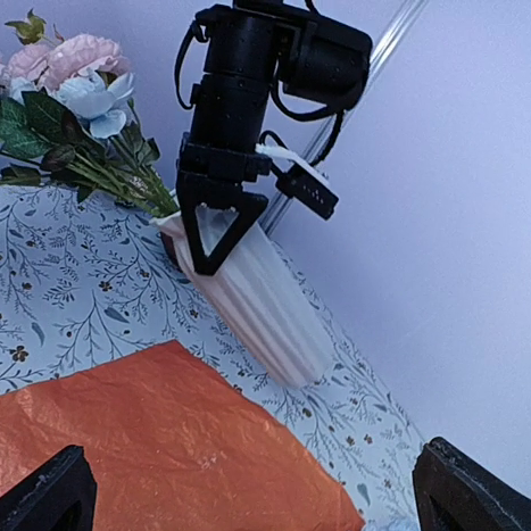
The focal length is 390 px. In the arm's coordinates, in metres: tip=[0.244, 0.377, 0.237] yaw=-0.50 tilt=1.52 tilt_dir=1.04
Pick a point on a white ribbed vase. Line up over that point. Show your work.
White ribbed vase: at (265, 313)
Where the gripper would land: below the image
Offset right in the image ≈ 0.066 m
Offset up in the image ≈ 0.230 m
Image right, in the arm's axes = (cos(yaw), sin(yaw)) = (cos(-0.50), sin(-0.50)) = (0.878, -0.479)
Image up, in the arm's axes = (-sin(yaw), cos(yaw)) = (0.479, 0.878)
Move = offset right · image right + offset up · image up = 0.066 · (0.878, -0.479) + 0.230 · (0.479, 0.878) = (0.168, 0.170) m
New position = tip + move = (0.244, 0.377) + (0.168, 0.170) = (0.412, 0.547) m
Length of the move = √(0.168² + 0.170²) = 0.239 m
Lined up to begin with (within 0.02 m)? 0.239 ≥ 0.02, so no
